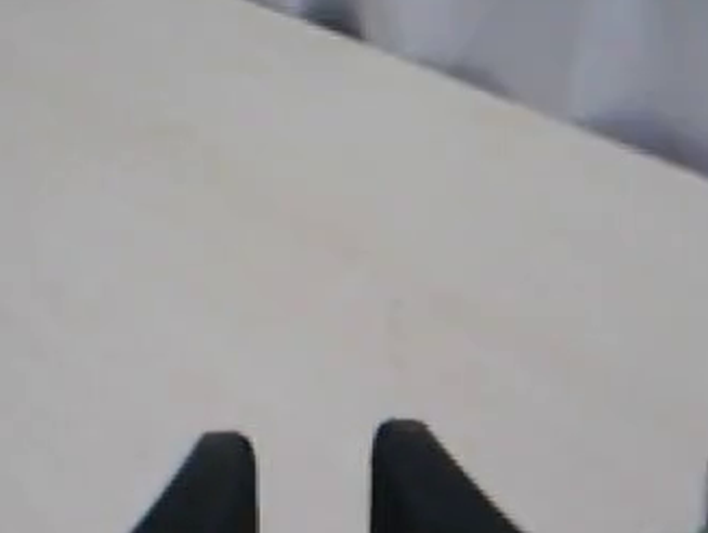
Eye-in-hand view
### Would you say the point at column 585, row 412 is behind the point at column 516, row 24, depth-wise, from the camera's view? Answer in JSON.
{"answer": false}

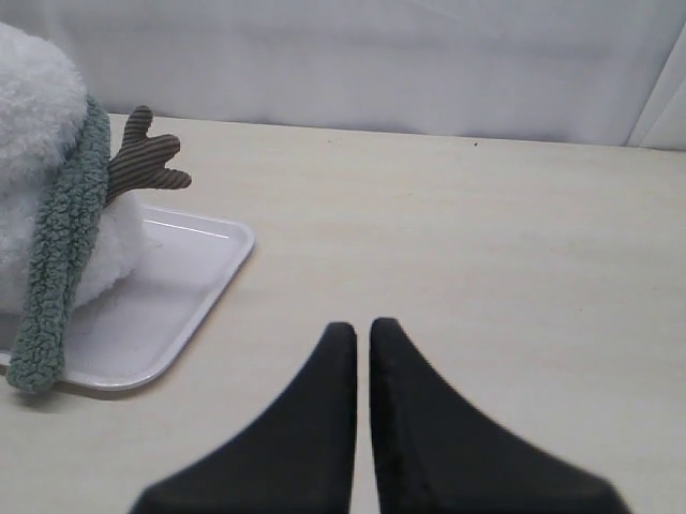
### Would you say the point at column 209, row 191 is behind the point at column 120, row 108, depth-wise, from the camera's view? Answer in JSON.
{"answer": false}

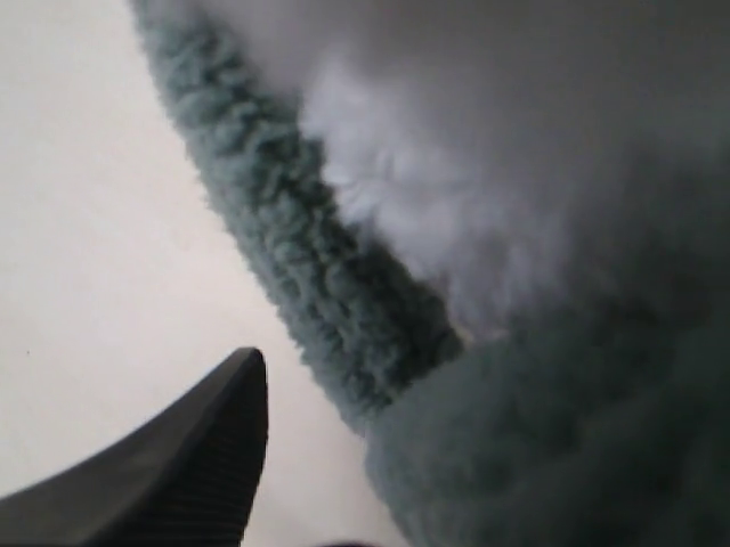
### Would you say the point at column 261, row 513 is behind the point at column 181, row 433, depth-wise, from the camera's view? Answer in JSON.
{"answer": true}

